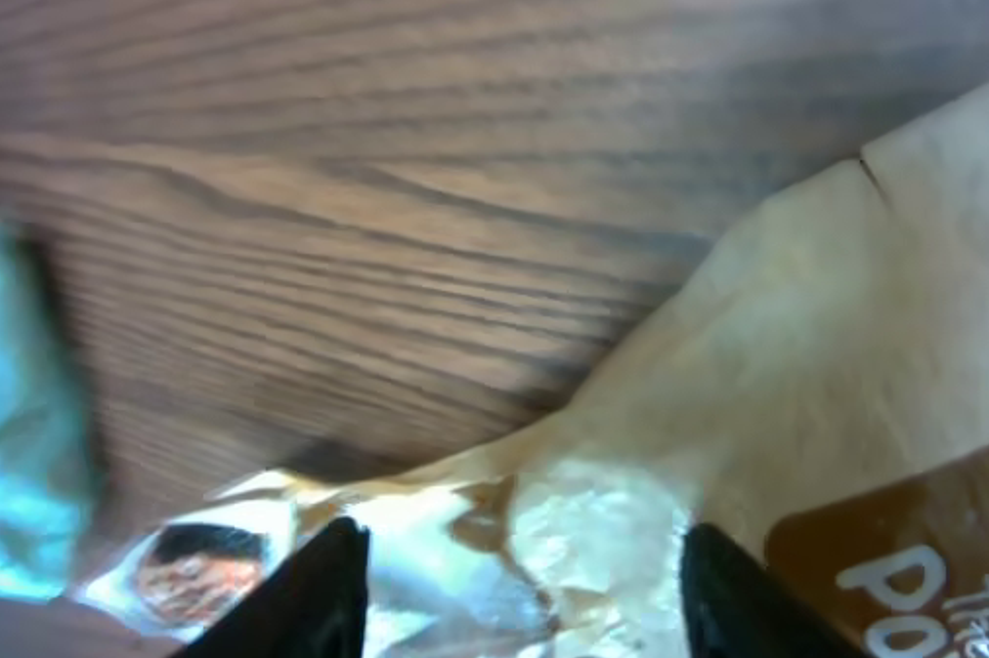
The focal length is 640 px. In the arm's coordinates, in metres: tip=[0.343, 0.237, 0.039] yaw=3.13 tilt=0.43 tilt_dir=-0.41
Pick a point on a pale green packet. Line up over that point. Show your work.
Pale green packet: at (6, 422)
Where the gripper would land: (571, 510)
Gap right in the picture: about -0.190 m
Gap up in the picture: about -0.022 m, after correcting for the viewing angle (in raw pixels, the point is above the landing spot)
Picture right, in the arm's axes = (cos(yaw), sin(yaw)) = (cos(3.13), sin(3.13)) = (-1.000, 0.012)
Picture up, in the arm's axes = (-sin(yaw), cos(yaw)) = (-0.012, -1.000)
Move = gap right * picture right + gap up * picture up = -0.190 * (-1.000, 0.012) + (-0.022) * (-0.012, -1.000) = (0.190, 0.020) m
Target = tip + move = (0.343, 0.237) + (0.190, 0.020) = (0.533, 0.257) m
Length of the move = sqrt(0.190^2 + 0.020^2) = 0.191 m
Already lined up (within 0.02 m)? 0.191 >= 0.02, so no
